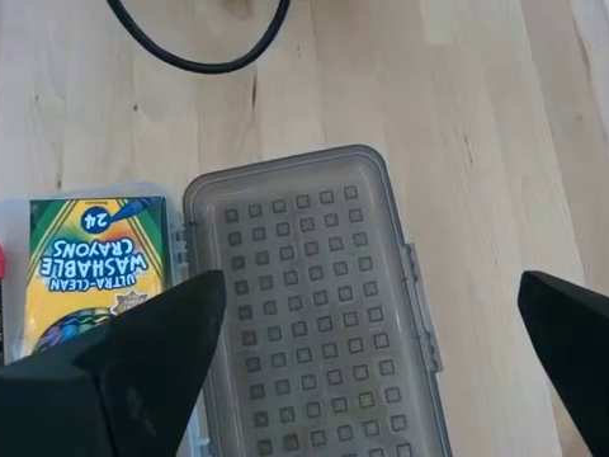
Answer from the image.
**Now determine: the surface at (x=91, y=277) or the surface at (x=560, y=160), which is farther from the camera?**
The surface at (x=560, y=160)

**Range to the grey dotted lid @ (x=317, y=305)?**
Around 27.4 cm

